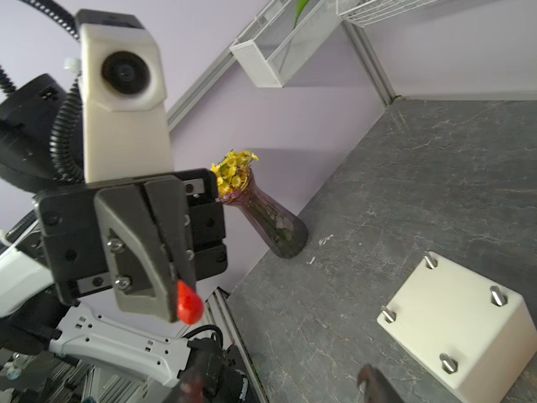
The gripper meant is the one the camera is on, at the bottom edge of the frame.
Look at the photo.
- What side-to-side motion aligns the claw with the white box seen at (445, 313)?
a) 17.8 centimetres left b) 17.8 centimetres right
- b) 17.8 centimetres right
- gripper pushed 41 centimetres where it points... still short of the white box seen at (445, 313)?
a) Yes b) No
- b) No
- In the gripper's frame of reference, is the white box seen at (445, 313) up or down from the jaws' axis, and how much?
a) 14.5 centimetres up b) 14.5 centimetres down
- b) 14.5 centimetres down
